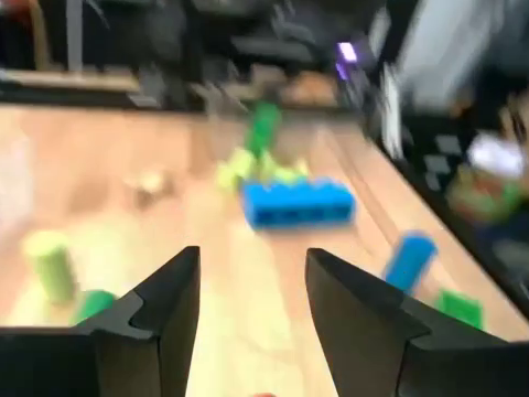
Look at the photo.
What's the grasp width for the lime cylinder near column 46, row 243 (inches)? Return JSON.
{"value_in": 1.1}
